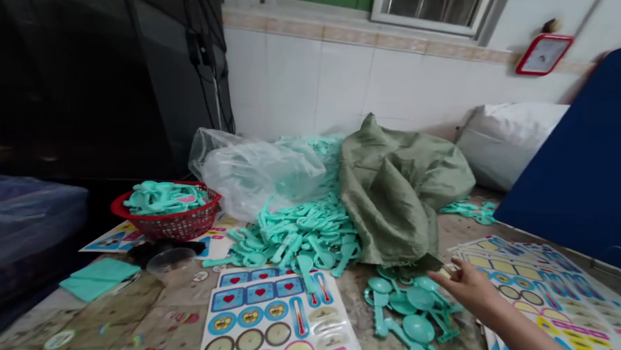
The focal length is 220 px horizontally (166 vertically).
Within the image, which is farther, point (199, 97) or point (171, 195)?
point (199, 97)

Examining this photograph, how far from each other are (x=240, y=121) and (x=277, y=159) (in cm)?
74.0

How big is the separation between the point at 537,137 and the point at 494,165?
0.19 meters

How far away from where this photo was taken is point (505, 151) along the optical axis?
30.39 inches

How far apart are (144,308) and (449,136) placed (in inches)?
48.60

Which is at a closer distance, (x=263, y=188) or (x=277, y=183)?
(x=263, y=188)

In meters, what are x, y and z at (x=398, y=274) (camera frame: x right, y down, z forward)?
(0.182, 0.272, 0.422)

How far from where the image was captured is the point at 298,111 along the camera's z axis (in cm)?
119.1

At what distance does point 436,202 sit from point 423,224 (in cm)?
28.9

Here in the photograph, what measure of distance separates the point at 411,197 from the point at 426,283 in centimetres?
23.2

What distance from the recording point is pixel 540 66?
3.223 feet

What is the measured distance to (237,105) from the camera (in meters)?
1.18

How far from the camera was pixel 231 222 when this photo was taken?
57.7cm

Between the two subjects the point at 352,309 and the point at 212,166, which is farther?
the point at 212,166

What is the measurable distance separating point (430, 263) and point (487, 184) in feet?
2.40

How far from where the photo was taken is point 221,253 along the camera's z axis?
488 millimetres

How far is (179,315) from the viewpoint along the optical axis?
35.5 cm

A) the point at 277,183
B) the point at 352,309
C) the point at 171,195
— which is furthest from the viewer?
the point at 277,183

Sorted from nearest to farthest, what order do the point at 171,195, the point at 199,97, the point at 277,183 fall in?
the point at 171,195 → the point at 277,183 → the point at 199,97

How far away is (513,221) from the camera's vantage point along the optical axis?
0.62 m

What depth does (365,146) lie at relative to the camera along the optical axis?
90.0cm

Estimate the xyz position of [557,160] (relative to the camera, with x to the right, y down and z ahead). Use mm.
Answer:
(639, -50, 494)

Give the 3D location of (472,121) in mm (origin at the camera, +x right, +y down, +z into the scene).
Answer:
(724, -315, 903)
